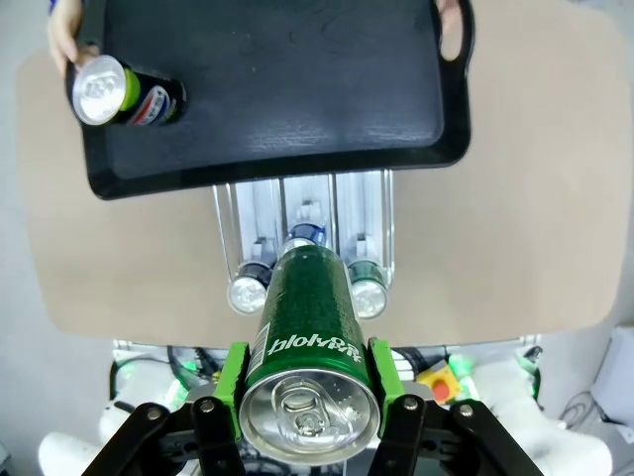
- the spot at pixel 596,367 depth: 155cm
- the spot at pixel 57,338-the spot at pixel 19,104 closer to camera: the spot at pixel 19,104
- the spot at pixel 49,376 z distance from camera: 179cm
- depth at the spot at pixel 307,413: 11cm
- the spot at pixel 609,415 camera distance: 138cm
